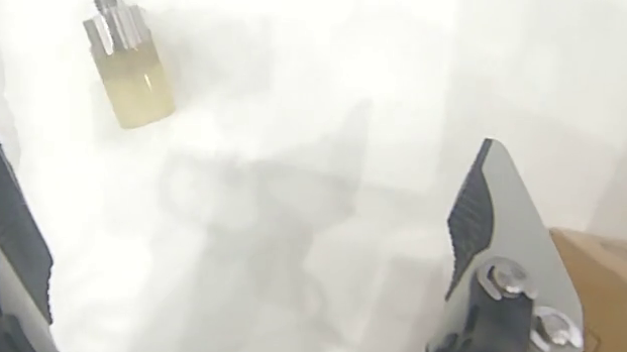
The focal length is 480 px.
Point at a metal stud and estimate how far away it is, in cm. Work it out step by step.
Position in the image: (127, 68)
Edge pixels: (94, 60), (152, 37)
Apparent size = √((152 - 94)² + (60 - 37)²) = 62 px
Real size ≈ 2.5 cm
Distance = focal length × real size / apparent size = 480 × 2.5 / 62 = 19.4 cm
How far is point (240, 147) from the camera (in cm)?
22.8
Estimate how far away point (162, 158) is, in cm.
22.3
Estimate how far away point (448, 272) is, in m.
0.261
